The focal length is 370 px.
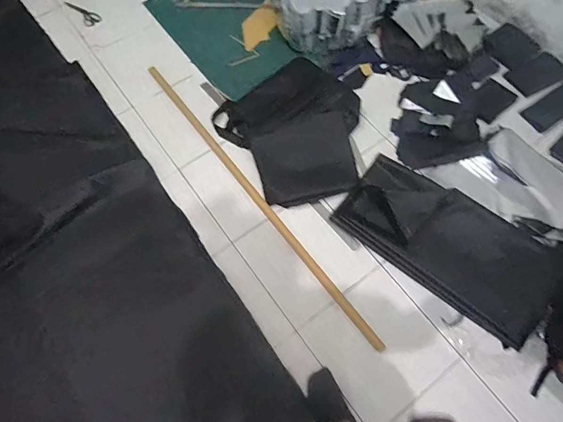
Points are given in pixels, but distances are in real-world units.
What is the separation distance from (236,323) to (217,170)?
616mm

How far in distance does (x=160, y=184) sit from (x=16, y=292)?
0.650 meters

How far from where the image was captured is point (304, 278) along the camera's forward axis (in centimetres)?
136.5

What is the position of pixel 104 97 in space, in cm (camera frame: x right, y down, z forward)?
(-80.1, -51.1, 165.3)

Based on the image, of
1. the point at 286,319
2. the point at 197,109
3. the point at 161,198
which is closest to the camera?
the point at 286,319

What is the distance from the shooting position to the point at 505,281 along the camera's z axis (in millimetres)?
1358

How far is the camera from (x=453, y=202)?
1.422 m

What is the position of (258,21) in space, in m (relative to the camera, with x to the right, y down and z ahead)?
(-0.115, -0.914, 1.786)

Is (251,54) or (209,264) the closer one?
(209,264)

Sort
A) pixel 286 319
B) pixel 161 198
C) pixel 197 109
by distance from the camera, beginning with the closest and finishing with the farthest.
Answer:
pixel 286 319 → pixel 161 198 → pixel 197 109

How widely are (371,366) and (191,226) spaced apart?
0.826m

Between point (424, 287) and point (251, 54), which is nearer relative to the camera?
point (424, 287)

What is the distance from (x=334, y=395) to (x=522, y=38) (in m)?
1.789

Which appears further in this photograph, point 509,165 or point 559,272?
point 509,165

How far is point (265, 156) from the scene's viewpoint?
60.48 inches

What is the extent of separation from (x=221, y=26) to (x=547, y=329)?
73.60 inches

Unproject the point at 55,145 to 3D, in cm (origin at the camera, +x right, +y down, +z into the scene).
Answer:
(-94.3, -27.3, 152.1)

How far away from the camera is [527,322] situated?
4.296 feet

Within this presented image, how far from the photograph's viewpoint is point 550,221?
1.455 m

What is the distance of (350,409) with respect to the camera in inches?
47.07

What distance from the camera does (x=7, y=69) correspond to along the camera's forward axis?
1.699 metres

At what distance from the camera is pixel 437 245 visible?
4.579 ft

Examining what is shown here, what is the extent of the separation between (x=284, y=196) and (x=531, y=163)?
3.349 feet
